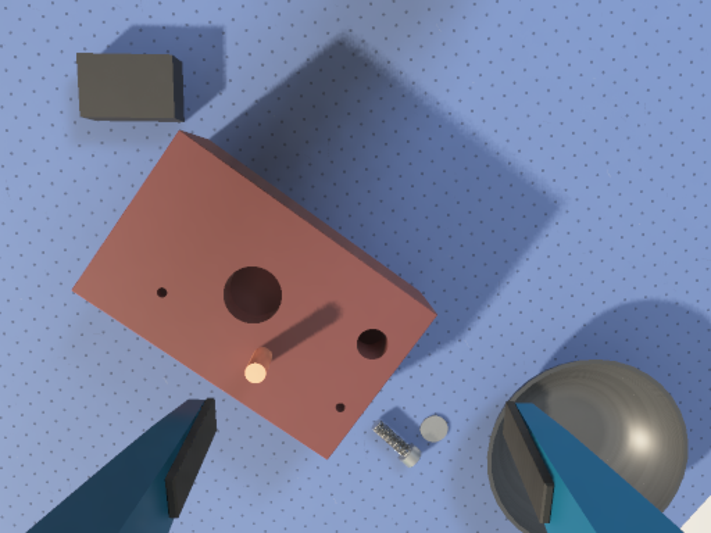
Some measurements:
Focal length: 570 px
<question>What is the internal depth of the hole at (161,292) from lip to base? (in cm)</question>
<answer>0.6 cm</answer>
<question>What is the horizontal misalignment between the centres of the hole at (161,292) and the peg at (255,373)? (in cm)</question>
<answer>7.0 cm</answer>
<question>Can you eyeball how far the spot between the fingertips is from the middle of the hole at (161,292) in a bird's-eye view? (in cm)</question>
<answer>10.9 cm</answer>
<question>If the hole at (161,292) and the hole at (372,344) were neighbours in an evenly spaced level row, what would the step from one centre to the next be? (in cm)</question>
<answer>12.7 cm</answer>
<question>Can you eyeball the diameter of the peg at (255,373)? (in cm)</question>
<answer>1.1 cm</answer>
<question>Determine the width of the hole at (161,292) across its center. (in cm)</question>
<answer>0.6 cm</answer>
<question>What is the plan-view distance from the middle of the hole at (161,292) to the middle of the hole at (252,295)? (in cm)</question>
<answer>5.3 cm</answer>
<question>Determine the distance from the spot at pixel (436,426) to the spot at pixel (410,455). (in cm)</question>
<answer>3.0 cm</answer>
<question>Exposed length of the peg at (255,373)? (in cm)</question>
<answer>3.1 cm</answer>
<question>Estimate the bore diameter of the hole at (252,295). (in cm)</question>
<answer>3.4 cm</answer>
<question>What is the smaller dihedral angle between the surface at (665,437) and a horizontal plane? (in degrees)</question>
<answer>61°</answer>
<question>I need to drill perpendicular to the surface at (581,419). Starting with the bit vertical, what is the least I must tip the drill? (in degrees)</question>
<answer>0°</answer>
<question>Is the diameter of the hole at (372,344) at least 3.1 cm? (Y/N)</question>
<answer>N</answer>
